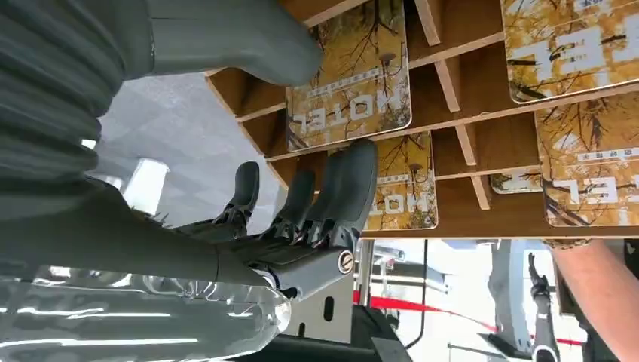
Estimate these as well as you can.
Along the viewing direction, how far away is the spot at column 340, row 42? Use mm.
about 119 mm
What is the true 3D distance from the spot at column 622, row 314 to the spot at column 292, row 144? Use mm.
about 481 mm
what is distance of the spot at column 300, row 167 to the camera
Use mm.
about 179 mm
